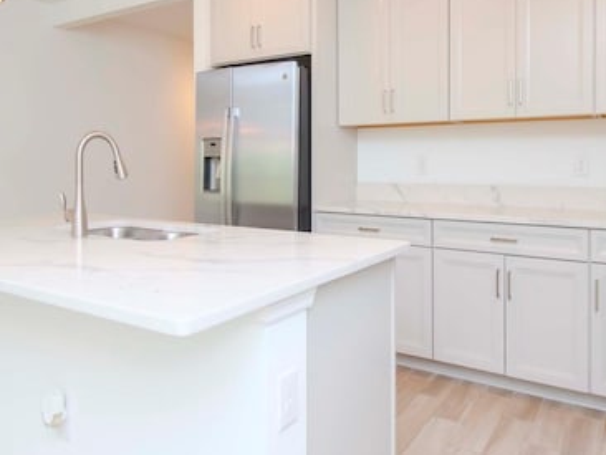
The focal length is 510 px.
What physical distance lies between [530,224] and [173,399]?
72.1 inches

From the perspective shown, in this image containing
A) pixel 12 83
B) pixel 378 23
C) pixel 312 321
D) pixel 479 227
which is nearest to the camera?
pixel 312 321

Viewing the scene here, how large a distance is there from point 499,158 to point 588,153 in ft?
1.61

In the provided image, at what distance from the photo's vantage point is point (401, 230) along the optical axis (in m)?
2.85

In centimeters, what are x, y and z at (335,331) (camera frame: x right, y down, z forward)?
(9, 28, 143)

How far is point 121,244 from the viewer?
1.78 meters

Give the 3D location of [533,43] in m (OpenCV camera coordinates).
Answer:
(1.22, -0.97, 2.56)

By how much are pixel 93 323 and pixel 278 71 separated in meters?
1.96

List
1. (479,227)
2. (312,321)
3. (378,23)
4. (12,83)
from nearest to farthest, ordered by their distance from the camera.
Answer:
1. (312,321)
2. (479,227)
3. (378,23)
4. (12,83)

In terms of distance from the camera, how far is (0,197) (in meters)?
4.30

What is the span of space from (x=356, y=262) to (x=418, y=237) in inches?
58.0

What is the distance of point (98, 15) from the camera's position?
4067mm

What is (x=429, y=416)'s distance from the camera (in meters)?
2.42

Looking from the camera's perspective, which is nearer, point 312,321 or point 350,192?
point 312,321

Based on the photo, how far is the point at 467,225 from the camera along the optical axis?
8.59 feet

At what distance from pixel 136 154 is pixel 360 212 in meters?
3.01

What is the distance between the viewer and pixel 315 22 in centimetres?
301

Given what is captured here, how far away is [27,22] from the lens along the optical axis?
14.1 feet

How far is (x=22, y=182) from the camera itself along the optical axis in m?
4.41

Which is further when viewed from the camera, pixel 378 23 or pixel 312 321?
pixel 378 23

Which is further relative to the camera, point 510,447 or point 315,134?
point 315,134

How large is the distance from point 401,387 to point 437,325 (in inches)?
14.7

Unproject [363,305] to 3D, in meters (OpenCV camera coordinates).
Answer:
(0.18, 0.23, 1.56)
